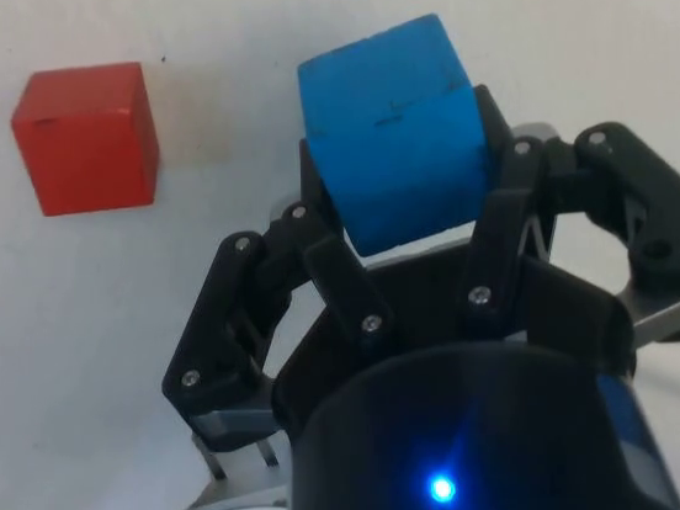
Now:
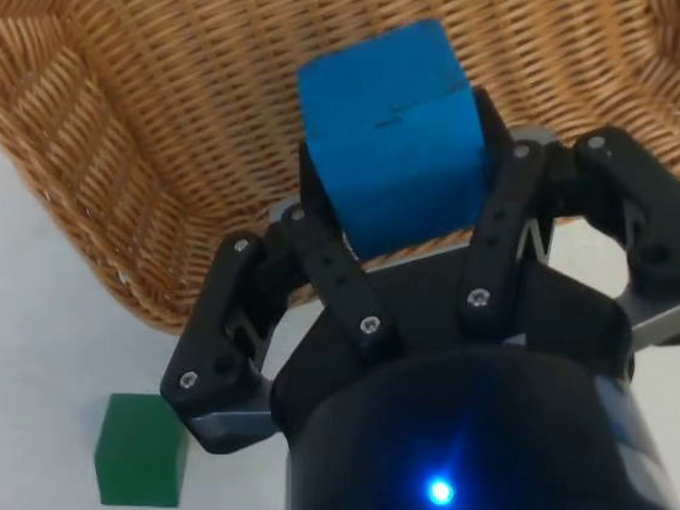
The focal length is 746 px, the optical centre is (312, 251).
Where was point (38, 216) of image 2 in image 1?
out of view
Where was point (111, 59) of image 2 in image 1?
out of view
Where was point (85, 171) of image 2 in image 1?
out of view
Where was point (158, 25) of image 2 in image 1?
out of view
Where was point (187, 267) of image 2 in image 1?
out of view
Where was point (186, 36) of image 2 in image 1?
out of view
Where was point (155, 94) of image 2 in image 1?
out of view
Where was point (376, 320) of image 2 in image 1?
moved
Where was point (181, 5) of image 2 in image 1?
out of view
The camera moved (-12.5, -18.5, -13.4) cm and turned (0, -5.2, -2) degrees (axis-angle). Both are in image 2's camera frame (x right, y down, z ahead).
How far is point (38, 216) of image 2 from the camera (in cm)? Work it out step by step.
Match in image 1: out of view, so can't triangulate
Estimated depth ~ 40.1 cm
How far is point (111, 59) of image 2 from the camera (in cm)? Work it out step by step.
Match in image 1: out of view, so can't triangulate
Estimated depth ~ 33.9 cm
